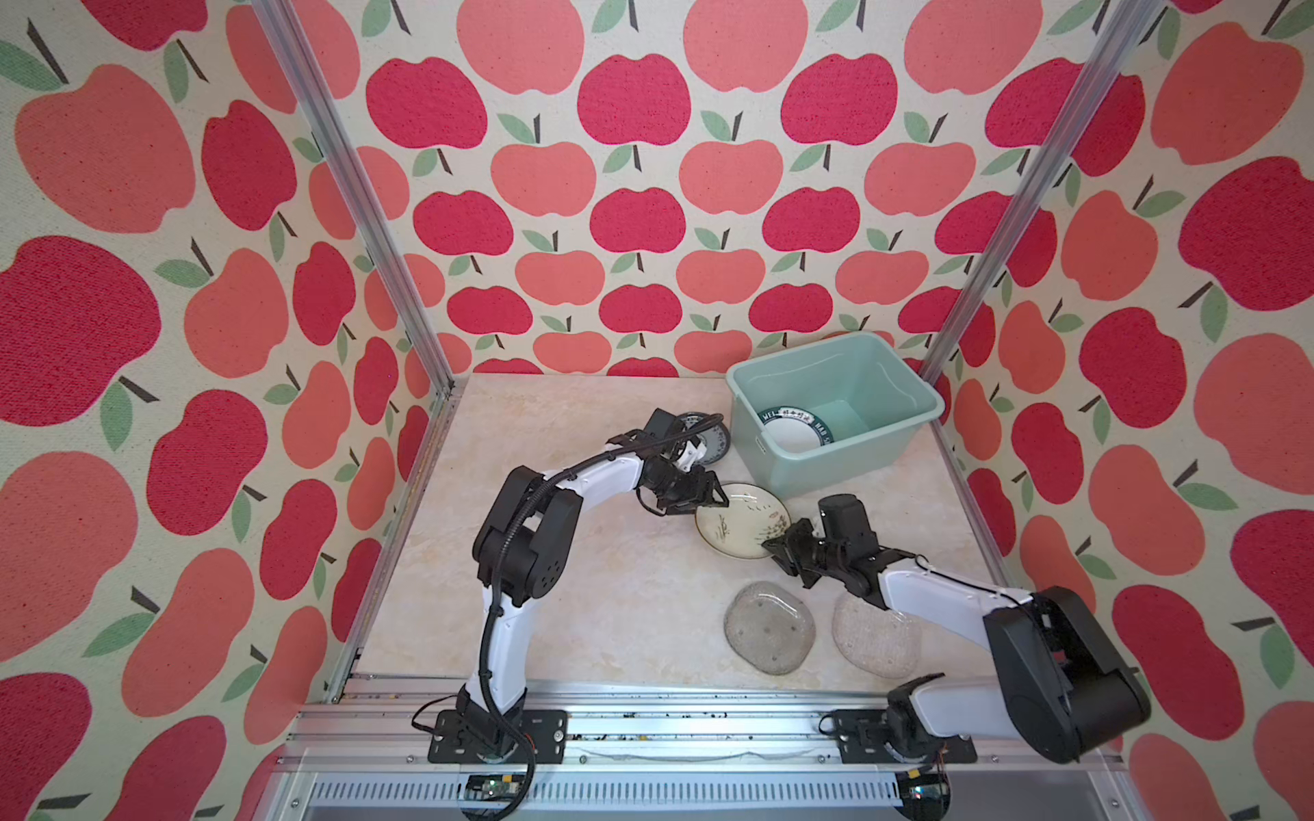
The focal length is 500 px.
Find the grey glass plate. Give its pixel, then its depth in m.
(768, 627), 0.867 m
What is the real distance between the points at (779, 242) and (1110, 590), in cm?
79.7
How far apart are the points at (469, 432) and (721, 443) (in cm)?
57.7
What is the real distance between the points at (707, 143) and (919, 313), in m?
0.608
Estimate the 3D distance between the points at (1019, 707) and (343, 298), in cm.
111.5
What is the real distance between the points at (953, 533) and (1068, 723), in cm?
61.9
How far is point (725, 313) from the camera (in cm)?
113.2
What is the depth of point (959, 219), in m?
0.959
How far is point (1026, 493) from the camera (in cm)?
92.2
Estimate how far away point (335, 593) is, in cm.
85.5
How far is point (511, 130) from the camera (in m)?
0.847
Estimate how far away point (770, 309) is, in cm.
112.3
